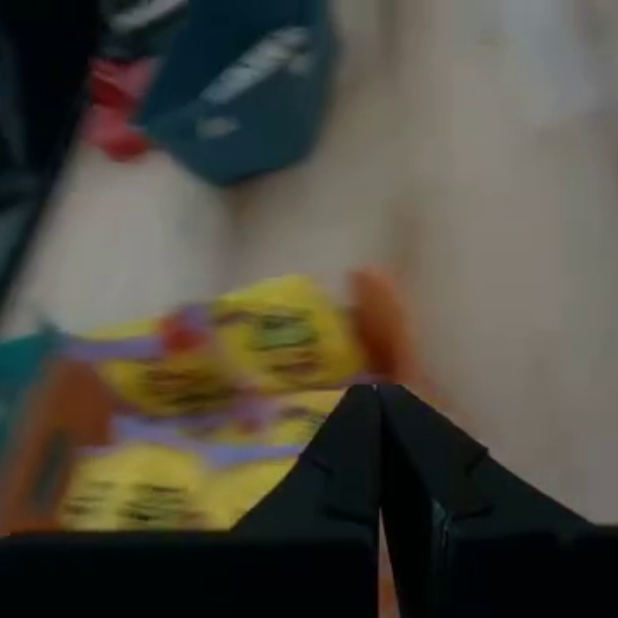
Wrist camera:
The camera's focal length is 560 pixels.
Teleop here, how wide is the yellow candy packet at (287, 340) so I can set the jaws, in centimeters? 5.9 cm.
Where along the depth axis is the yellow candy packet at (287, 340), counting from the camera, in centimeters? 25.9 cm.
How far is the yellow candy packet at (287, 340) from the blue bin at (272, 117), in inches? 7.8 in.
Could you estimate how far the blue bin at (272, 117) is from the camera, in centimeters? 38.8 cm.
